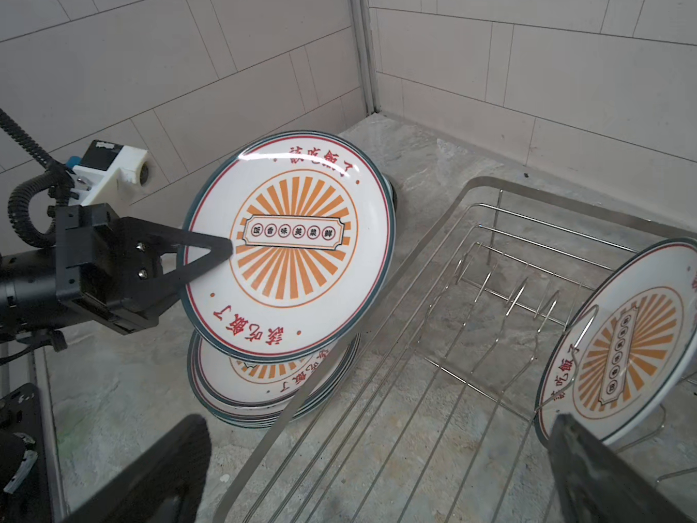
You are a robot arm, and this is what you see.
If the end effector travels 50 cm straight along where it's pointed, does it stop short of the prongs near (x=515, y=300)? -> No
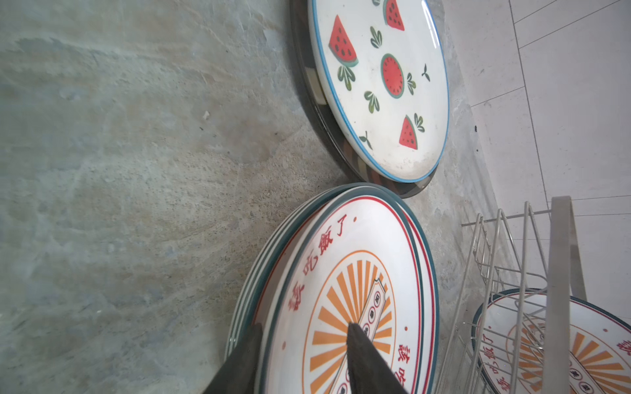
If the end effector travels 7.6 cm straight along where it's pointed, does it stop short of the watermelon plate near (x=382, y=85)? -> Yes
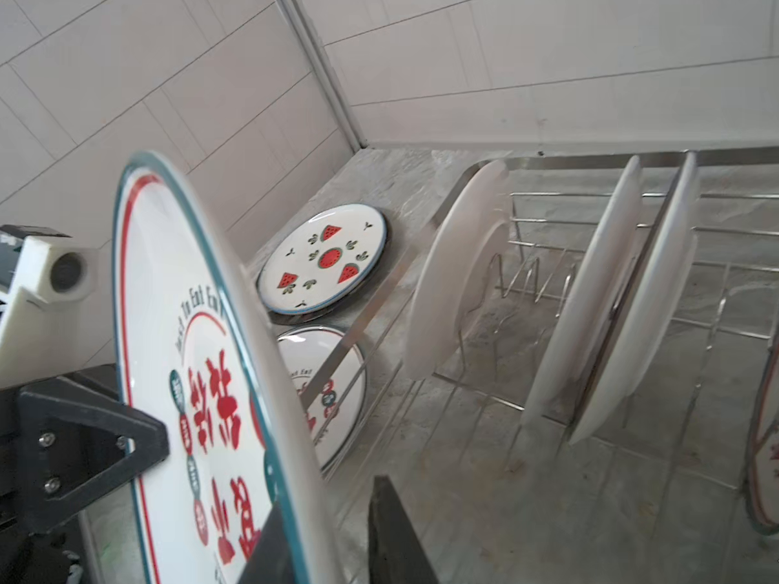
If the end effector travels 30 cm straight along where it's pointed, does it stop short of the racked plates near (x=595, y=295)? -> No
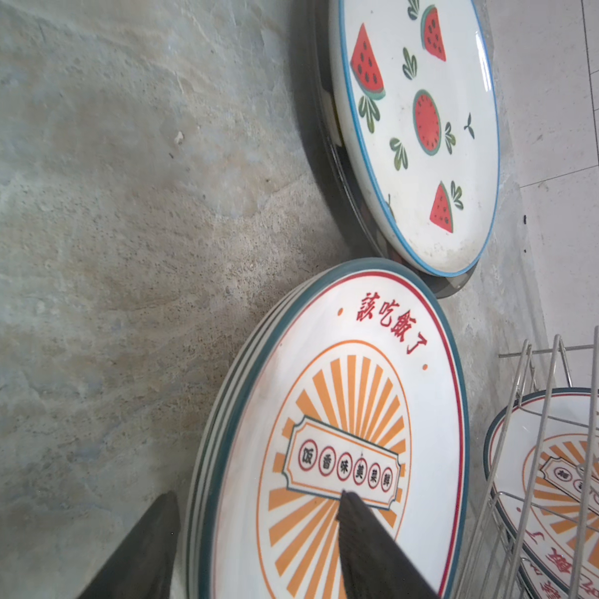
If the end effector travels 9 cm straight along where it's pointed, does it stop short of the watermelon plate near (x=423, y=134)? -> Yes
